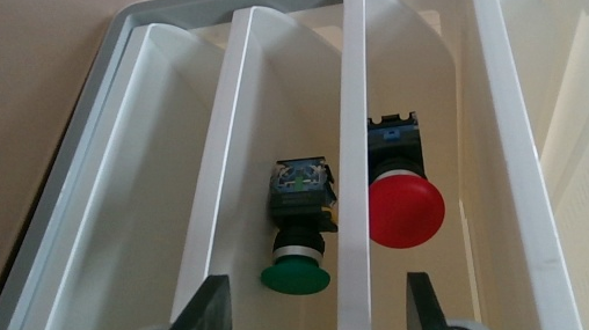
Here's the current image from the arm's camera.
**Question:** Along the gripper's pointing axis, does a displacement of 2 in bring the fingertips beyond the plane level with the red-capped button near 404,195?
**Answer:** Yep

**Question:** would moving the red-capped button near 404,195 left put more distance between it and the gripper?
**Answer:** Nope

